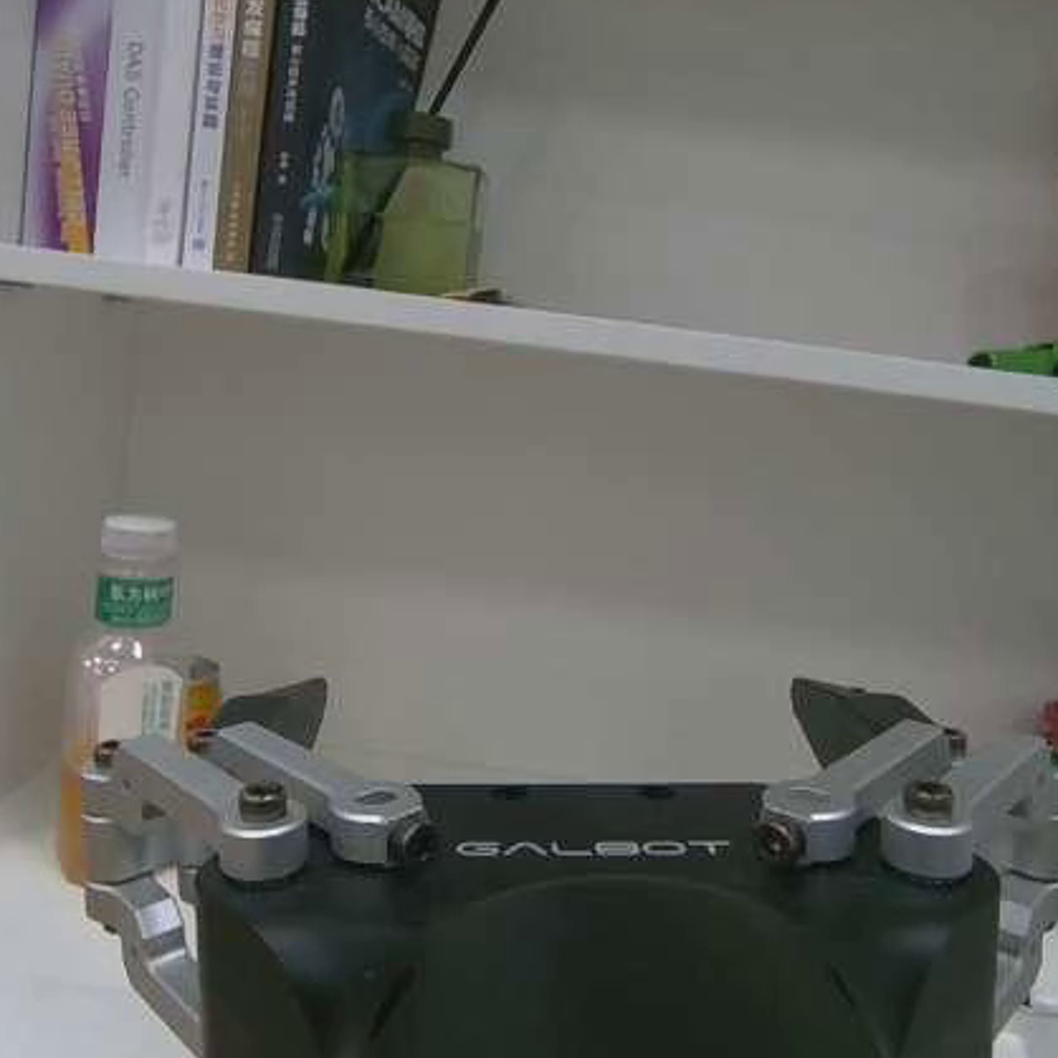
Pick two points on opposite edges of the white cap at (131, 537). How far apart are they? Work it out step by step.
Actual span ≈ 3.9 cm
Edges: (102, 537), (175, 537)
Apparent span = 175 - 102 = 73 px
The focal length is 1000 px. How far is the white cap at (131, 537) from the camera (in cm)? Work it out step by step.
Depth = focal length × actual span / apparent span = 1000 × 3.9 / 73 = 53.4 cm
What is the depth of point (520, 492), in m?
0.765
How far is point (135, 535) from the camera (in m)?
0.546
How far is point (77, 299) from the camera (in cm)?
65.2
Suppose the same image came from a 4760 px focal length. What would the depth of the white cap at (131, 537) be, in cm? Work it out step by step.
Depth = focal length × actual span / apparent span = 4760 × 3.9 / 73 = 254.3 cm
